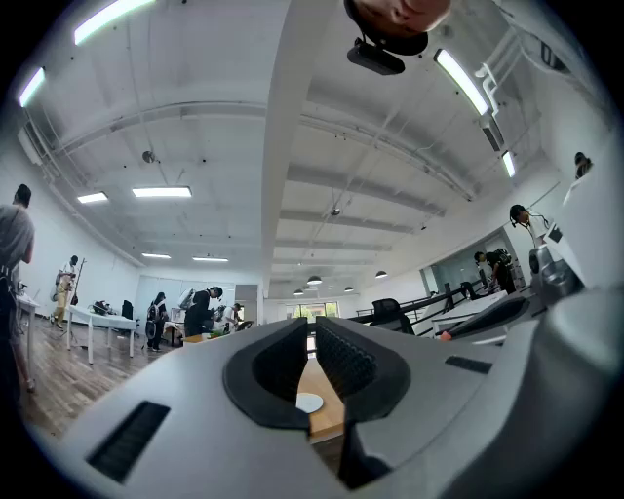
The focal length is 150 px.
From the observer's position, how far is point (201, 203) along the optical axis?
125.72 inches

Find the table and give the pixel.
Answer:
[326,419]

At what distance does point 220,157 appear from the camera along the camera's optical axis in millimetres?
2256

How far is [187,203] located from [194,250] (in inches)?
109.27

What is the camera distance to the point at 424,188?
3396mm

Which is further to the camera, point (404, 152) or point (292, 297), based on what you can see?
point (292, 297)

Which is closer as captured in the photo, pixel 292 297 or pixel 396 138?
pixel 396 138

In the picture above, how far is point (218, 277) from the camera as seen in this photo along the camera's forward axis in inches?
204.22

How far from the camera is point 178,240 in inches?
170.37

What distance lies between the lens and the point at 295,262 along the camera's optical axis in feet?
20.90

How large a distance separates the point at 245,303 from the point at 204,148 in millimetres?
5347

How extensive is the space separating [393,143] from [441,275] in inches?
251.64

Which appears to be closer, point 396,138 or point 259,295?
point 396,138

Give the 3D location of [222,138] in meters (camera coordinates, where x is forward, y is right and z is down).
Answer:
(1.946, -1.523, -1.863)

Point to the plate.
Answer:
[308, 402]

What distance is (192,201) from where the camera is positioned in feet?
10.02

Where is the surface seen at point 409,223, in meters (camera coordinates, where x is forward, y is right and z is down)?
(5.221, 3.905, -0.964)

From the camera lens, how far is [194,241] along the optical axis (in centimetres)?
456.8

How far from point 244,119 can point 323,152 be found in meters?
1.47
